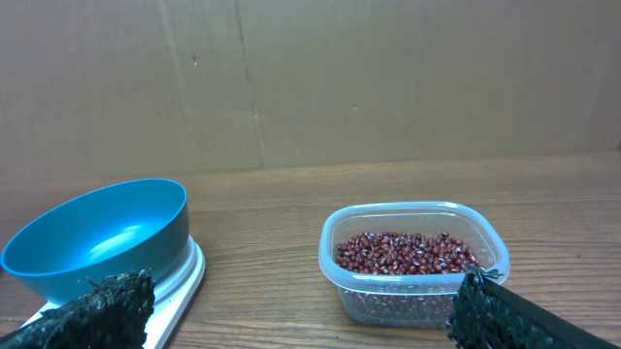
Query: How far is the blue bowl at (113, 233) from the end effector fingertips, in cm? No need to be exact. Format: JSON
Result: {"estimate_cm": 38}
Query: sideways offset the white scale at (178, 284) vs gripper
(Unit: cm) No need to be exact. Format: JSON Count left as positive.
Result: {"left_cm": 14}
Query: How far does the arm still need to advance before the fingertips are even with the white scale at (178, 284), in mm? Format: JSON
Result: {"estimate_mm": 179}
